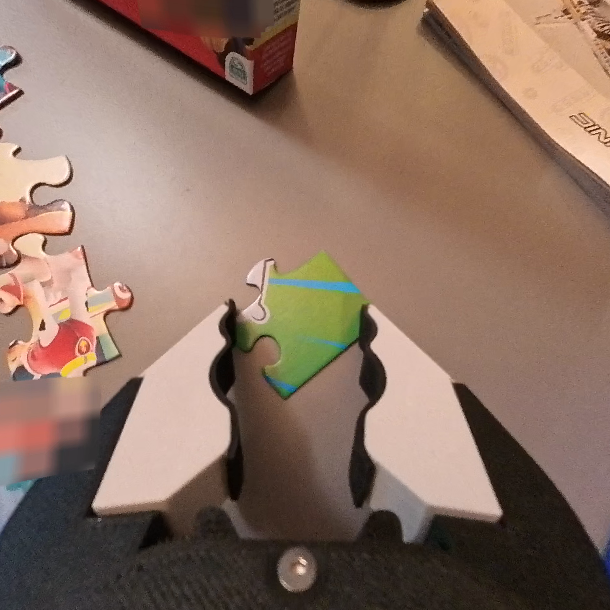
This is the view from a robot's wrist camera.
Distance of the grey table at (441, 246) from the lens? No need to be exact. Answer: 0.17 m
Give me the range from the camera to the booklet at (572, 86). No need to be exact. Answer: 0.20 m
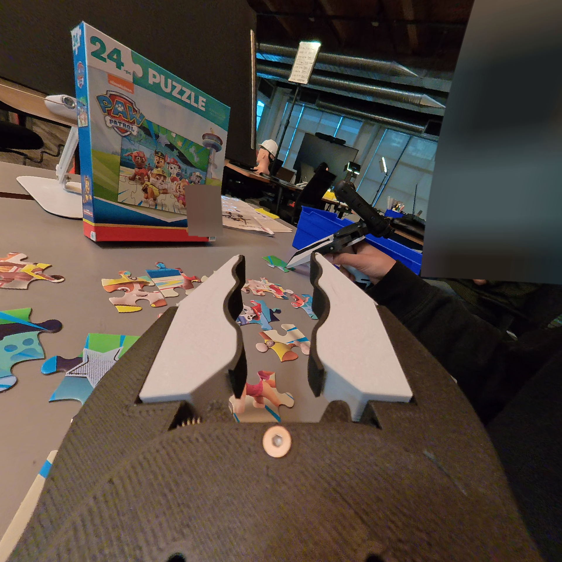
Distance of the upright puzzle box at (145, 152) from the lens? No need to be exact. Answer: 0.30 m
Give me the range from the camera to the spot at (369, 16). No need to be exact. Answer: 3.56 m
